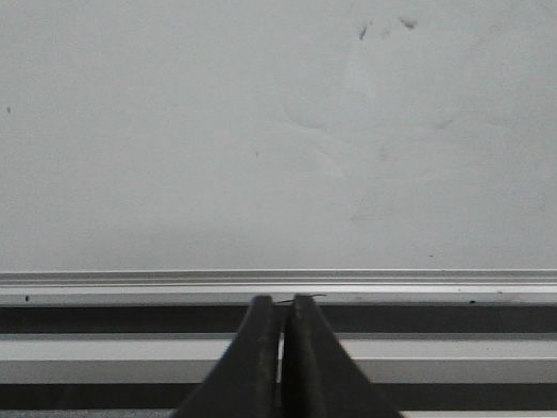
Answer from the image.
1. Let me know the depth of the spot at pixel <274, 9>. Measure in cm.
approx. 19.7 cm
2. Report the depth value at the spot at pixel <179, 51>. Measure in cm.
approx. 20.6 cm
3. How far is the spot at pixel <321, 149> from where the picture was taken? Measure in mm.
approx. 227 mm
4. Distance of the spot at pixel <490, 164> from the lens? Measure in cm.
approx. 23.0 cm
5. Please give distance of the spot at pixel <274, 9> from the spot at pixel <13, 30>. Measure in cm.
approx. 10.2 cm
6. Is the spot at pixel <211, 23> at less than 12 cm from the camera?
no
